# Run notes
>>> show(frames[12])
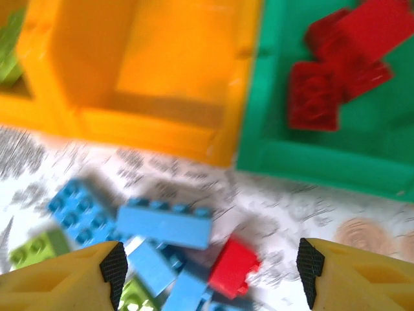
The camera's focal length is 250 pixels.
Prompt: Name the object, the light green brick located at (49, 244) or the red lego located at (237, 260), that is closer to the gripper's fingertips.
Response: The red lego.

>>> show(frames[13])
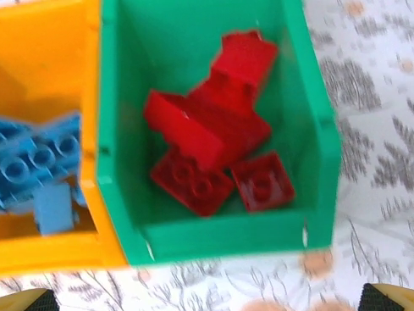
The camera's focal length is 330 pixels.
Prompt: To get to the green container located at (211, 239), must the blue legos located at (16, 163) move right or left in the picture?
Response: Right.

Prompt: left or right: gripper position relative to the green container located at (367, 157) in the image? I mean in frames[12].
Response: Left.

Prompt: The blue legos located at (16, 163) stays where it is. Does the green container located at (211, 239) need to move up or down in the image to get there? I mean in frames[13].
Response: Up.

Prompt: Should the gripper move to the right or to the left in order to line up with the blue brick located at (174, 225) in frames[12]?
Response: Left.

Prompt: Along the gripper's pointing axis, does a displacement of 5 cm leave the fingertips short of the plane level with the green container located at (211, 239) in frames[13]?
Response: Yes.

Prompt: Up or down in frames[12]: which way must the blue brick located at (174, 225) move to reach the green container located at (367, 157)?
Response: Up.

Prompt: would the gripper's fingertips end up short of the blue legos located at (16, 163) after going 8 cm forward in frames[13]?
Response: Yes.

